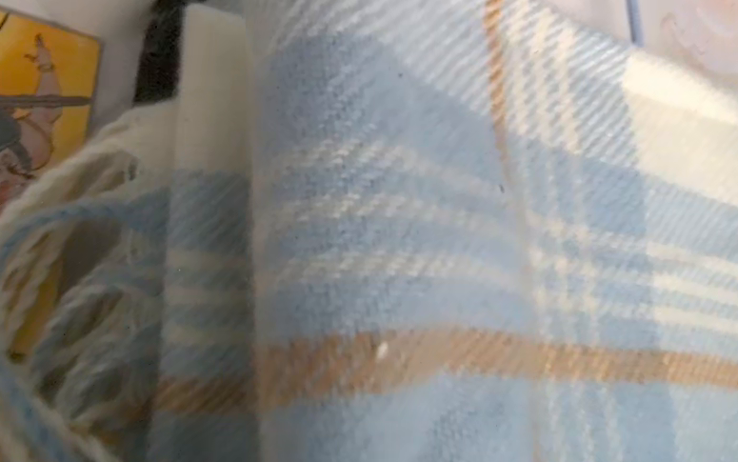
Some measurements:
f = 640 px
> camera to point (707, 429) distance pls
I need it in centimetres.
18.5 centimetres
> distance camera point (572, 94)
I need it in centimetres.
17.1 centimetres
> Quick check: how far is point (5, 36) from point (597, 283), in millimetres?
155 millimetres
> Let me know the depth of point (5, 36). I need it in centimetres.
14.6 centimetres
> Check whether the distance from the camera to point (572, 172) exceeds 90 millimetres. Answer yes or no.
Yes
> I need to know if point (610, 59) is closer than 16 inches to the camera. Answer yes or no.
Yes
